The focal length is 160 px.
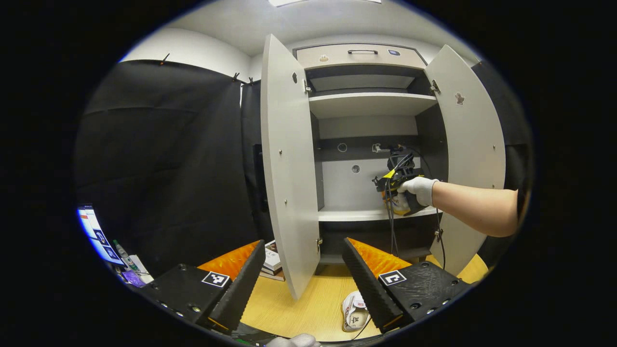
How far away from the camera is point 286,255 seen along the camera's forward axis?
0.264 metres

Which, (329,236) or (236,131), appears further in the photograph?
(236,131)

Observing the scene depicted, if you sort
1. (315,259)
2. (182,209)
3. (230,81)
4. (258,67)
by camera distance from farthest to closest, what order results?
1. (258,67)
2. (230,81)
3. (182,209)
4. (315,259)

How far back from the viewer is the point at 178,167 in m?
0.542

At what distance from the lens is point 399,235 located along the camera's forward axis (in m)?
0.542

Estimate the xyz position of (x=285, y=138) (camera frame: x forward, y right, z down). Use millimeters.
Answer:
(283, -42, -81)

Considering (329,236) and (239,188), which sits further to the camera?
(239,188)

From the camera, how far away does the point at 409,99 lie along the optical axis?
0.367m

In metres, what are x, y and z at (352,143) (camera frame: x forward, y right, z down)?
(0.655, 0.203, -0.163)

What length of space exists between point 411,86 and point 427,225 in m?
0.674

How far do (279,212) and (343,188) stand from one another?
482 millimetres

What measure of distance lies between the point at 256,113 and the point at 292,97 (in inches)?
28.05

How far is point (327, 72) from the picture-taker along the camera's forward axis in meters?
0.431

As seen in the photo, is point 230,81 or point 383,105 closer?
point 383,105

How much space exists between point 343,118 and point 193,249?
1086 millimetres

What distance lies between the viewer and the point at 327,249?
22.37 inches

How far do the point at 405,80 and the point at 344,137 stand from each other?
427 millimetres

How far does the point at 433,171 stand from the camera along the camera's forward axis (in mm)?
453

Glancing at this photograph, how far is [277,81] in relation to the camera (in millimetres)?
248

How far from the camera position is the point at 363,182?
2.171ft

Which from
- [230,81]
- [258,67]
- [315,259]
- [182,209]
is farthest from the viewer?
[258,67]

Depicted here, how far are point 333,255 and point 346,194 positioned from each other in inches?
12.28

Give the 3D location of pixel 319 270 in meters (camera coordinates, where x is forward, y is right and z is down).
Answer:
(0.534, 0.051, 0.452)
